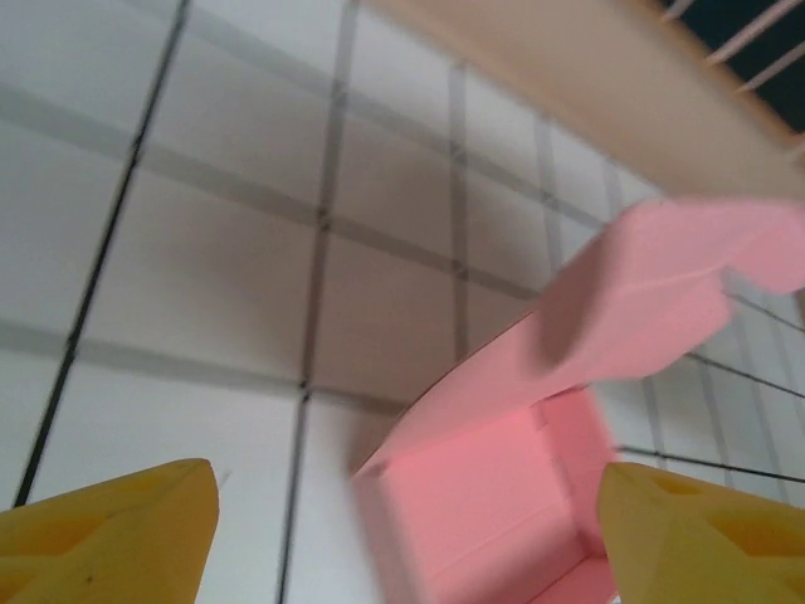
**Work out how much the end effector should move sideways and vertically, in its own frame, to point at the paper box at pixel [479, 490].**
4.3 cm to the right / 14.6 cm down

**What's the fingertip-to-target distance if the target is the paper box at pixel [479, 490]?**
20.4 cm

